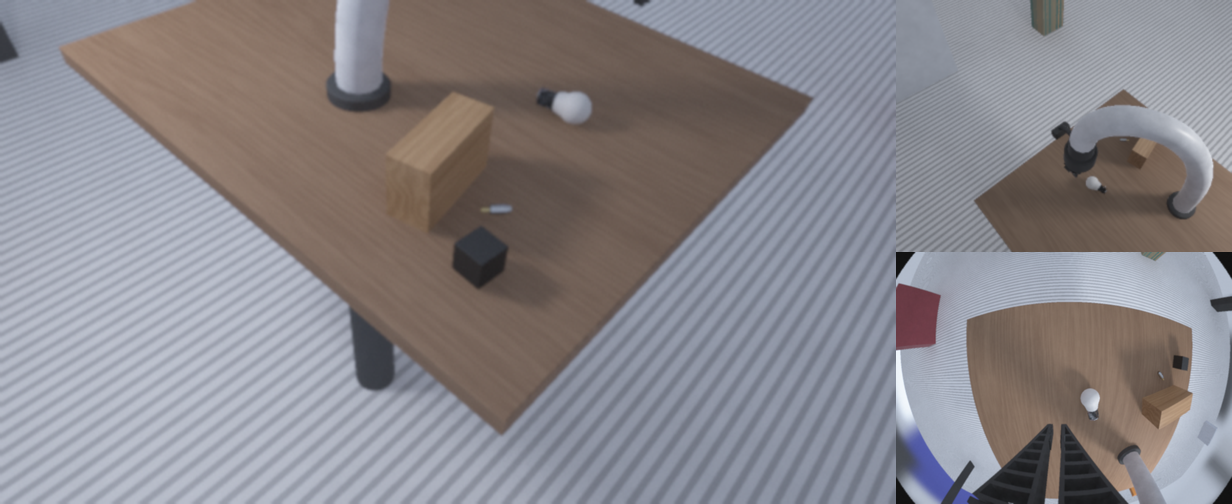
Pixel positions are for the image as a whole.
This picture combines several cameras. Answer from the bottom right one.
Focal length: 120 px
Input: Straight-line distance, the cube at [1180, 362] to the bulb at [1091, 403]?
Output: approx 29.6 centimeters
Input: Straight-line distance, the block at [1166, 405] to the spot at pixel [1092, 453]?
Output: approx 26.1 centimeters
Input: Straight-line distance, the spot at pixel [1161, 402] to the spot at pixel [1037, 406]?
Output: approx 32.0 centimeters
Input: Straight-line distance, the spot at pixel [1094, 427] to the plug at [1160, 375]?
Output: approx 23.7 centimeters
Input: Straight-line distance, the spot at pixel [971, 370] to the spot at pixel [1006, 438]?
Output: approx 23.0 centimeters
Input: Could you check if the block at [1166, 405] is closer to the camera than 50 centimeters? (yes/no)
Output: Yes
